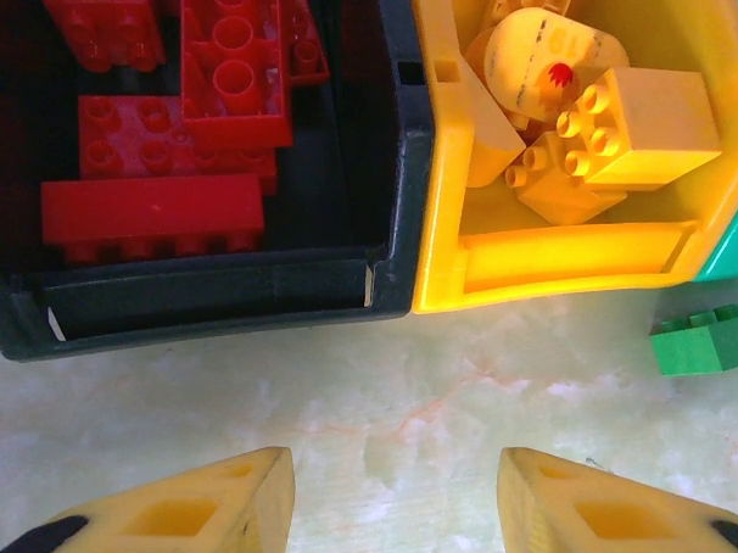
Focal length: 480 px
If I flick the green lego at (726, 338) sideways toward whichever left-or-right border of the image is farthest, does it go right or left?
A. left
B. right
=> A
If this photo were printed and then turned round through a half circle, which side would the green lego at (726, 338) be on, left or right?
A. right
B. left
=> B
